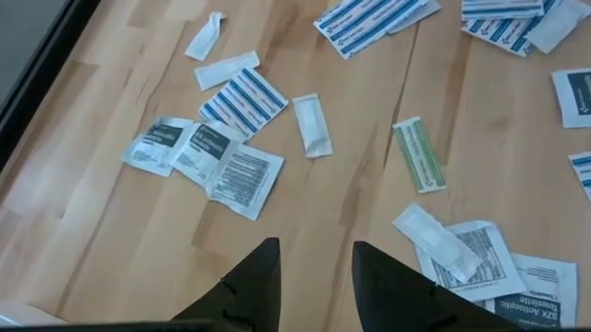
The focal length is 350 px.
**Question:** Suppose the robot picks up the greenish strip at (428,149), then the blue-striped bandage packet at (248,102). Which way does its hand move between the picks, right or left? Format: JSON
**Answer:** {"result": "left"}

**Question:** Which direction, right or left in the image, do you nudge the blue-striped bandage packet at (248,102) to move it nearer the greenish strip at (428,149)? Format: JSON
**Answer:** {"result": "right"}

